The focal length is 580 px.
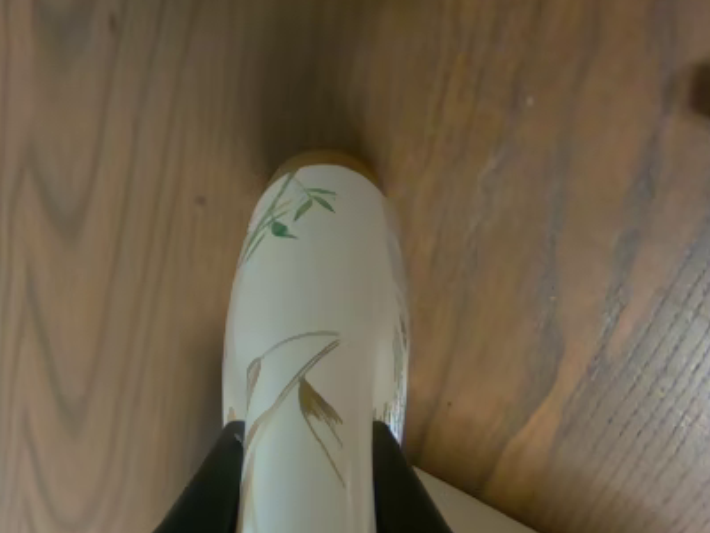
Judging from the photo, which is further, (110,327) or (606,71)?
(110,327)

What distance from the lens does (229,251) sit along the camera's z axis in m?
0.26

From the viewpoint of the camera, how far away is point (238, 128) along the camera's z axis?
238 millimetres

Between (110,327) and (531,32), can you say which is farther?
(110,327)

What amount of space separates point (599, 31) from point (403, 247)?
0.10 metres

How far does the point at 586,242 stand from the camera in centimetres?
20.3

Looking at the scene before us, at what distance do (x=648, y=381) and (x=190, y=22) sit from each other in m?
0.22

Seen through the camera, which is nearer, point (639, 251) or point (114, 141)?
point (639, 251)

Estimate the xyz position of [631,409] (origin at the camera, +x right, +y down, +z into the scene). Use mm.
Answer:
(99, 51, 217)

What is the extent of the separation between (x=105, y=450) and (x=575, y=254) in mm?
299

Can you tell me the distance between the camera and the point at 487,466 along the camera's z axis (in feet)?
0.81

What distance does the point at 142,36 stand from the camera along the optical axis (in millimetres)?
240

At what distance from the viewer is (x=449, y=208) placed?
216 millimetres

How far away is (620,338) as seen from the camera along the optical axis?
0.687 feet

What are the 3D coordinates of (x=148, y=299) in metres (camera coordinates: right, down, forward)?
(-0.108, 0.017, 0.291)

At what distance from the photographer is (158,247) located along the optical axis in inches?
10.90

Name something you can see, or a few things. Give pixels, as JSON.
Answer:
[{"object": "tube", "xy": [316, 317]}]

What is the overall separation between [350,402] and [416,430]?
0.592ft
